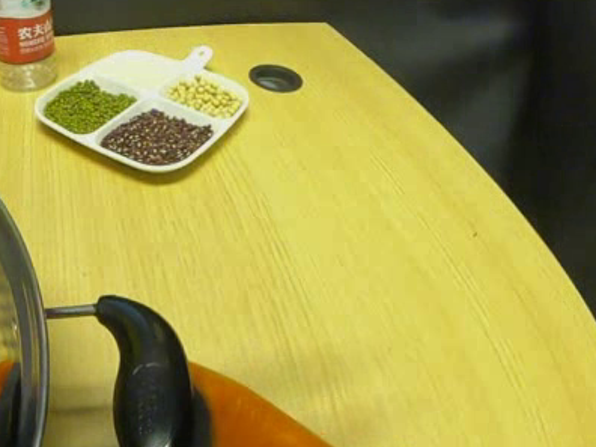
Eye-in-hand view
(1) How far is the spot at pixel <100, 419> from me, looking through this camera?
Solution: 21.0 cm
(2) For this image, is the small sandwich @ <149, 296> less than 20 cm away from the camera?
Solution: No small sandwich in this image
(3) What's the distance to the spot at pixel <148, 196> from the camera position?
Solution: 32.5 cm
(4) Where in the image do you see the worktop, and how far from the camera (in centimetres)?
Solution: <381, 264>, 32.5 cm
